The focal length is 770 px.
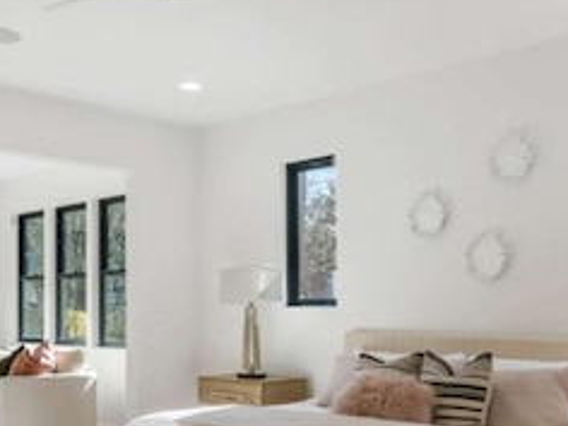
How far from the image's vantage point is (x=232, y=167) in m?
6.33

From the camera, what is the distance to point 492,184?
4.62 m

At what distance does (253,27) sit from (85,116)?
2117 mm

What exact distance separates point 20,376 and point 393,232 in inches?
131

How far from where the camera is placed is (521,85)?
456cm

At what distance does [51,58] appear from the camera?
4865 millimetres

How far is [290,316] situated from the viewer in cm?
580

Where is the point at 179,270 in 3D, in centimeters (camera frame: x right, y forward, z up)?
(-86, 643, -50)

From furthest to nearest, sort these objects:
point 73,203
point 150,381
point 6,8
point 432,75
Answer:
point 73,203
point 150,381
point 432,75
point 6,8

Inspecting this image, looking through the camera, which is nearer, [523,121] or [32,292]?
[523,121]

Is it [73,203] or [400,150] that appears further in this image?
[73,203]

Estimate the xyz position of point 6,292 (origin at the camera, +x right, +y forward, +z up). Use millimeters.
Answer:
(-3132, 8874, -930)

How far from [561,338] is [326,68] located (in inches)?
87.0

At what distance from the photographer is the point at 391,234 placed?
5.14 meters

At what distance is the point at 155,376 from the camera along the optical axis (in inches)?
242

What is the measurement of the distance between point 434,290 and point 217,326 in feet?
7.10

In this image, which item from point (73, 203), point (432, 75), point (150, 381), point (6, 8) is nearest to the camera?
point (6, 8)

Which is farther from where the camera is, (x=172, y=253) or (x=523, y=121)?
(x=172, y=253)

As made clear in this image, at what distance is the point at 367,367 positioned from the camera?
416cm

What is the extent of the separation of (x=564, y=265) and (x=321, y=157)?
6.80ft

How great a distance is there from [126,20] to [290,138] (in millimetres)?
1933

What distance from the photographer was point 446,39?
446 cm

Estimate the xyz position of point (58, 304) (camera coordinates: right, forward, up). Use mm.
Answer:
(-2327, 8104, -976)
